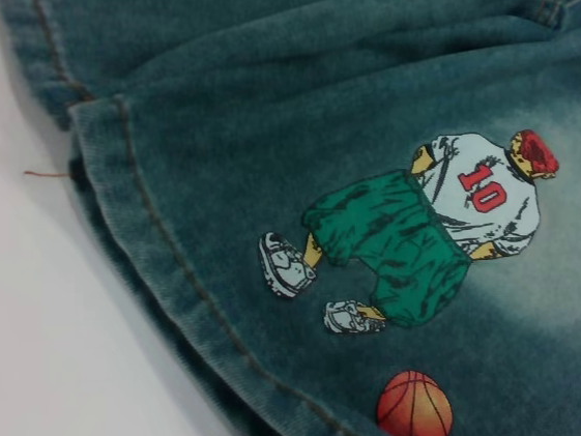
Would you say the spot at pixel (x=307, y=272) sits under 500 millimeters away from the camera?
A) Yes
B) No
A
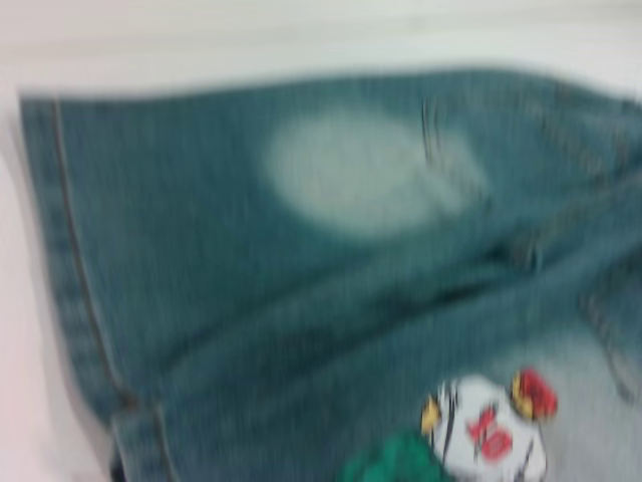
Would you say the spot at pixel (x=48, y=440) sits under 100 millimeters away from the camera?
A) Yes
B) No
B
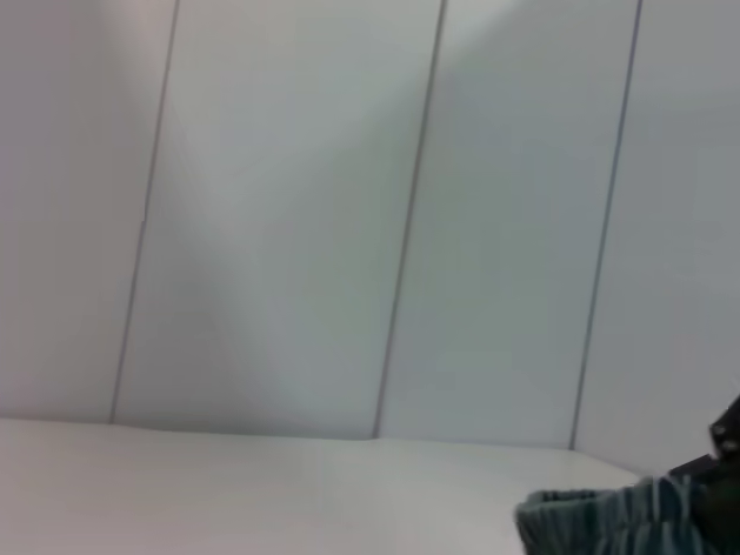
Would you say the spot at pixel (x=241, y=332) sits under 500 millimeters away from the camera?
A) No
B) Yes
A
